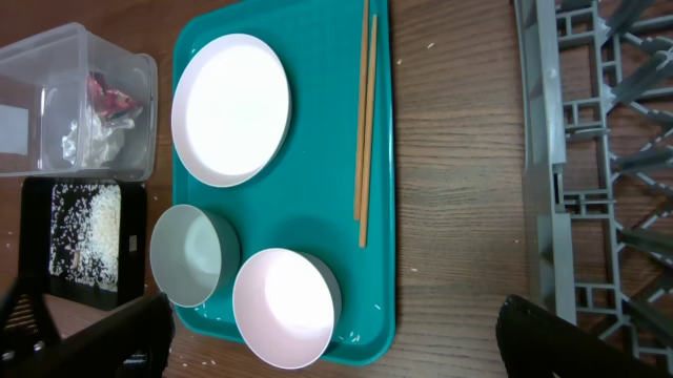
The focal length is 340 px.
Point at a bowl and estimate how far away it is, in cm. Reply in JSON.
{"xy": [195, 247], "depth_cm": 45.1}
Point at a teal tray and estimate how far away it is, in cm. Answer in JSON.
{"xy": [288, 209], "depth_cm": 39.4}
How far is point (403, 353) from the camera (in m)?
0.335
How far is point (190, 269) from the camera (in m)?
0.447
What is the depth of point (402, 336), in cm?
33.6
